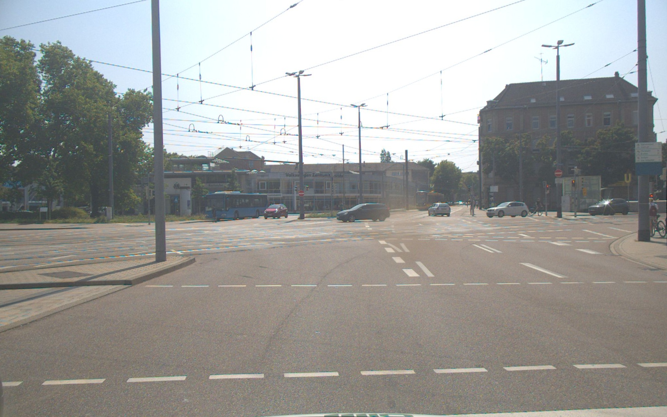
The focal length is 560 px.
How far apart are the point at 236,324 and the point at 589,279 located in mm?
8202

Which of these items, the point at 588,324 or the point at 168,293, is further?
the point at 168,293

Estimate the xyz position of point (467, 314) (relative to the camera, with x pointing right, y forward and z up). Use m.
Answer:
(1.84, 8.03, -1.49)

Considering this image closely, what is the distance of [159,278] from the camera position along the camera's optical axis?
11828 millimetres

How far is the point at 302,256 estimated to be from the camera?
17.0m

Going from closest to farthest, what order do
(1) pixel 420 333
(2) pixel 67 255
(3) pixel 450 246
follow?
1. (1) pixel 420 333
2. (2) pixel 67 255
3. (3) pixel 450 246

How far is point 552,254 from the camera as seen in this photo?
58.2ft

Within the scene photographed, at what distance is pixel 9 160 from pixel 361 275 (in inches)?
2702

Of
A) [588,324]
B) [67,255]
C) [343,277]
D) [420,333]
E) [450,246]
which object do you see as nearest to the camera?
[420,333]

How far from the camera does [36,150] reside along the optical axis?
62784mm

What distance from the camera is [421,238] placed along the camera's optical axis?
77.7 feet

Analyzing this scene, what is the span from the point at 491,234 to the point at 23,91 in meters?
49.1

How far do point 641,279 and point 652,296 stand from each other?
2333mm

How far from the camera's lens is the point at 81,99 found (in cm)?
6363

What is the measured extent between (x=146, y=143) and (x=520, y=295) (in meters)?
76.6

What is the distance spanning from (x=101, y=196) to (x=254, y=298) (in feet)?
246

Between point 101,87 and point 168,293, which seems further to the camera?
point 101,87

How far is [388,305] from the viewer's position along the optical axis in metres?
8.73

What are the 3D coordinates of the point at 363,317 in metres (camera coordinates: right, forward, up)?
(0.34, 7.82, -1.49)

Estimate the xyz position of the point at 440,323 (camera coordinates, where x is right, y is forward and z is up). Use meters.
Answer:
(1.34, 7.42, -1.49)

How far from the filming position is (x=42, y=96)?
6720 cm

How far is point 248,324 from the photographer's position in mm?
7339

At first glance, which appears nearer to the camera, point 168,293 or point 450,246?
point 168,293
